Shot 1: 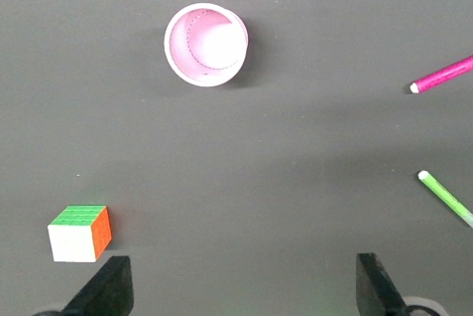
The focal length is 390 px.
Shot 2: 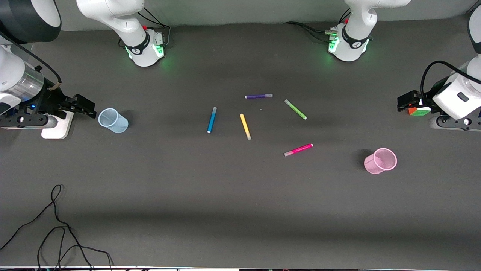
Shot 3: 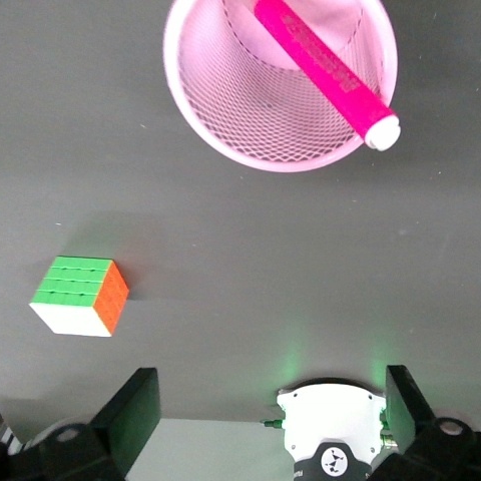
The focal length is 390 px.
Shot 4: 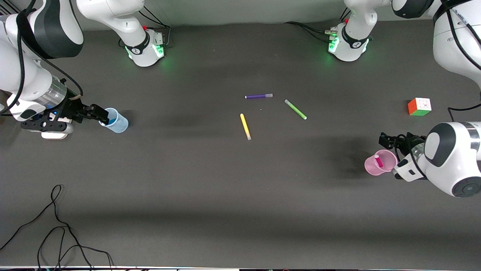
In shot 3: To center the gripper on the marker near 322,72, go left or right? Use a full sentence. Compared with the jaws, the marker near 322,72 is off to the right.
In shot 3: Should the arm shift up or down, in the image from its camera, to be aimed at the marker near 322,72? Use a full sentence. In the camera picture, the jaws need to travel toward the marker near 322,72 by going up.
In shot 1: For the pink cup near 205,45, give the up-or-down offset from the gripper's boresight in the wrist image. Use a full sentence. Seen from the wrist camera, the pink cup near 205,45 sits off the gripper axis vertically, at 15.0 cm up.
